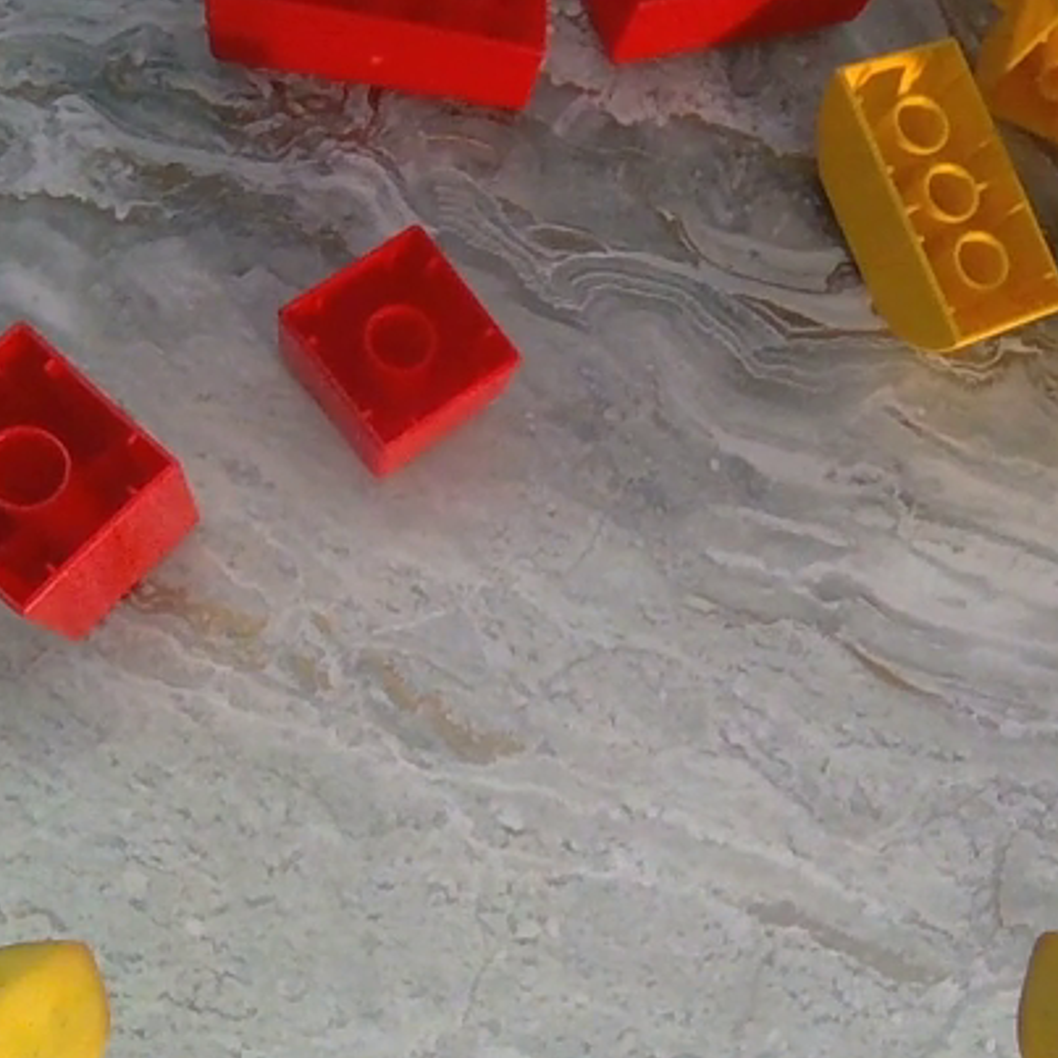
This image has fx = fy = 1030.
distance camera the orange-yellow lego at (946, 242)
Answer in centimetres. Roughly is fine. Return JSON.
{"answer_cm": 22}
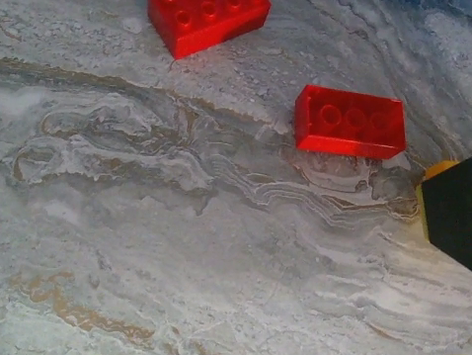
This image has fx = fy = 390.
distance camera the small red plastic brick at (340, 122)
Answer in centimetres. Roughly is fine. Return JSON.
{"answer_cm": 22}
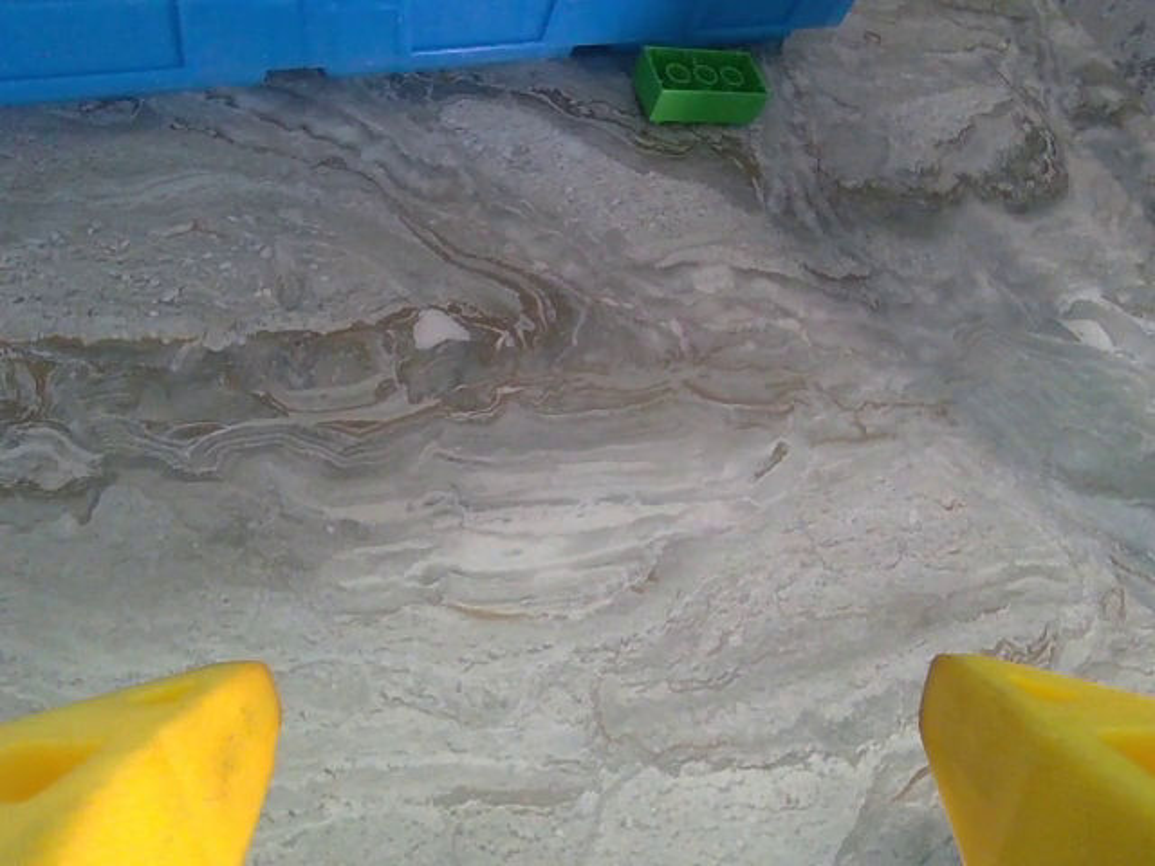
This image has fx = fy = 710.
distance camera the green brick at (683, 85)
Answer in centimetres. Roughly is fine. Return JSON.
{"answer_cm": 36}
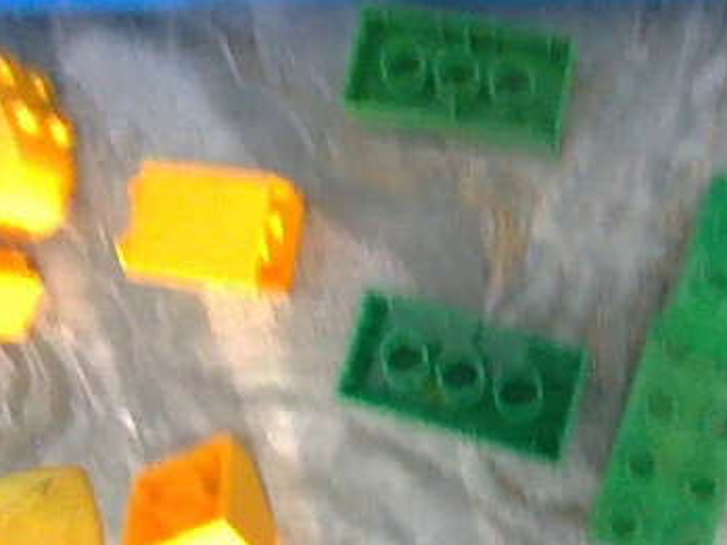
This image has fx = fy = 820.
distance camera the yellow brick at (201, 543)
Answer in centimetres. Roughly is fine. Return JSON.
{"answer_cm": 21}
